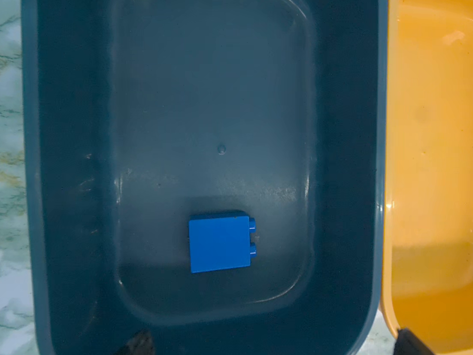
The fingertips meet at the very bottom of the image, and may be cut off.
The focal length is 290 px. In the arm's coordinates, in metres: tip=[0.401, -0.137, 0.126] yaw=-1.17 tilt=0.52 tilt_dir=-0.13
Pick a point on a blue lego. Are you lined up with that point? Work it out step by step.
Blue lego: at (223, 248)
Spot straight below the gripper: (224, 260)
Error right in the image ≈ 0.000 m
Error up in the image ≈ 0.008 m
Image right, in the arm's axes = (cos(yaw), sin(yaw)) = (cos(-1.17), sin(-1.17)) = (0.390, -0.921)
Image up, in the arm's axes = (-sin(yaw), cos(yaw)) = (0.921, 0.390)
Move = error right × image right + error up × image up = 0.000 × (0.390, -0.921) + 0.008 × (0.921, 0.390) = (0.007, 0.003) m
New position = tip + move = (0.401, -0.137) + (0.007, 0.003) = (0.408, -0.134) m
Length of the move = √(0.007² + 0.003²) = 0.008 m
Lined up (within 0.02 m)? 0.008 < 0.02, so yes
